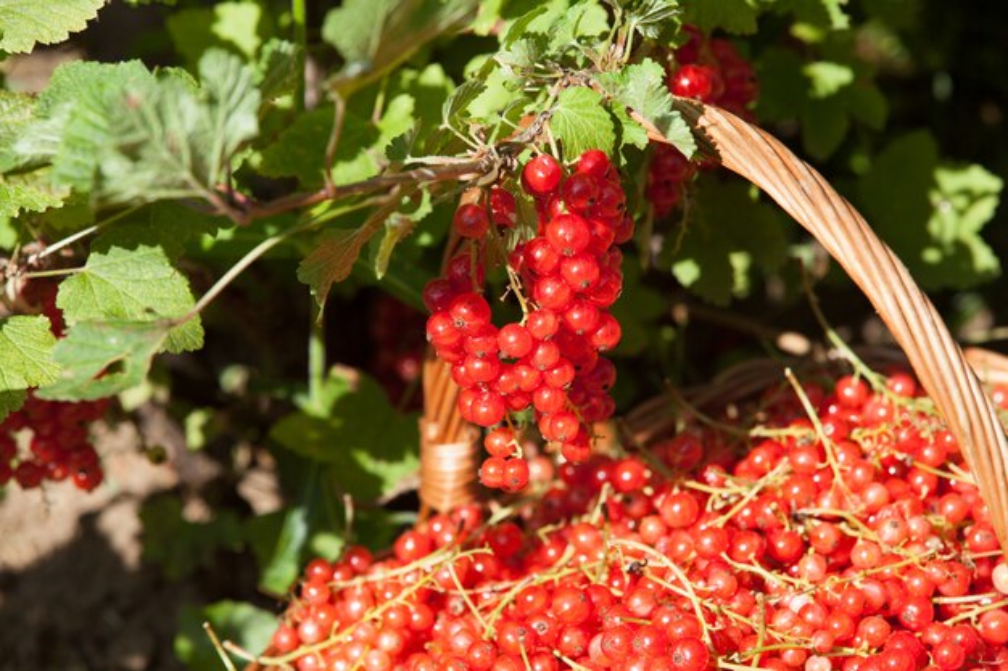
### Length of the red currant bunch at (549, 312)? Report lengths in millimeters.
85 mm.

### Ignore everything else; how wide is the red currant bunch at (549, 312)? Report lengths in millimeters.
50 mm.

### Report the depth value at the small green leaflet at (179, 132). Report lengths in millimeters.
334 mm.

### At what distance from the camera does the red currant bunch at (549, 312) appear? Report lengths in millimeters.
389 mm.

